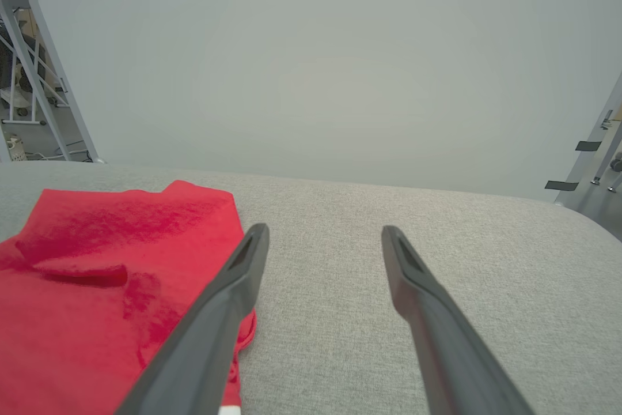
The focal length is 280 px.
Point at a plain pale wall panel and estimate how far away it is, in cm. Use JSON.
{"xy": [321, 86], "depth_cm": 58.2}
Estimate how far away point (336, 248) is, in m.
0.292
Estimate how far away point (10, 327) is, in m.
0.202
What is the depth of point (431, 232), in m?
0.322
